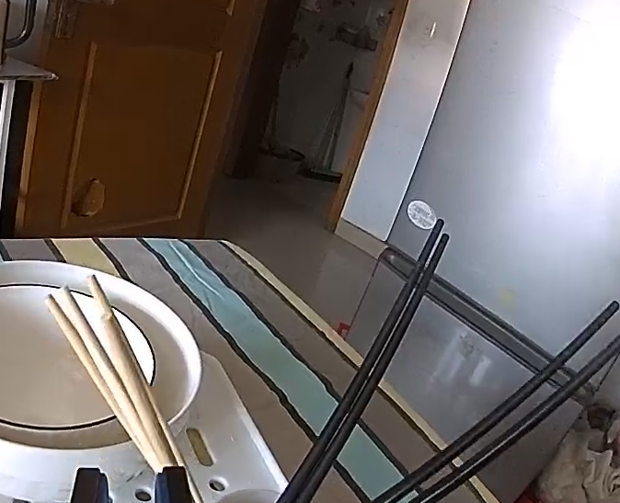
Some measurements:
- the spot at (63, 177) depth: 149 cm
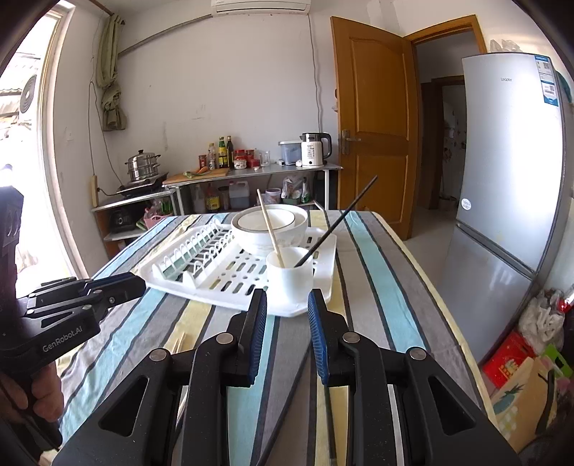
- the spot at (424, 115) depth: 221 cm
